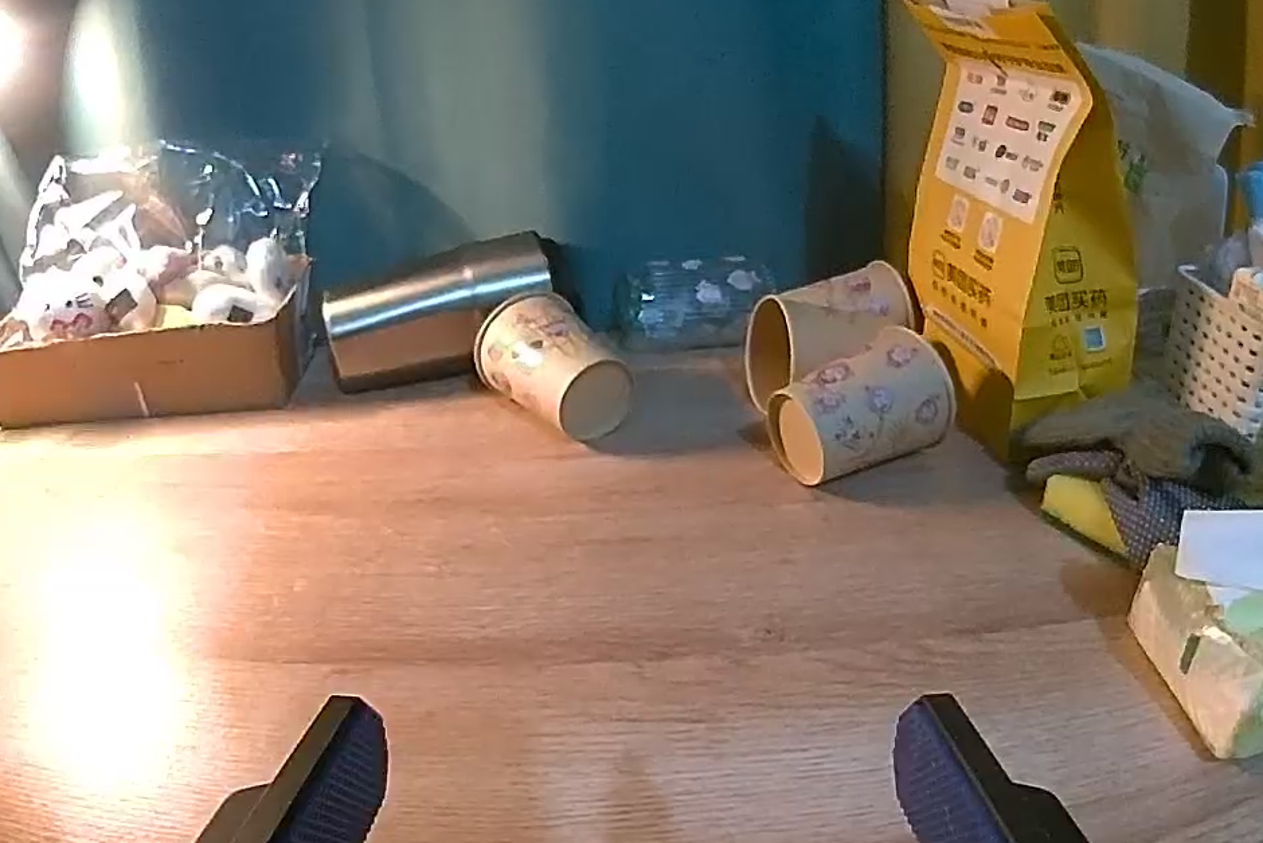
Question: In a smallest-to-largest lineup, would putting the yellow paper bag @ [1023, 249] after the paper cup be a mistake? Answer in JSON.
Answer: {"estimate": "no"}

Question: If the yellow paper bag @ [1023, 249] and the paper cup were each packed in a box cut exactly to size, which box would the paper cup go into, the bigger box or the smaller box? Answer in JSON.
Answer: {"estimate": "the smaller box"}

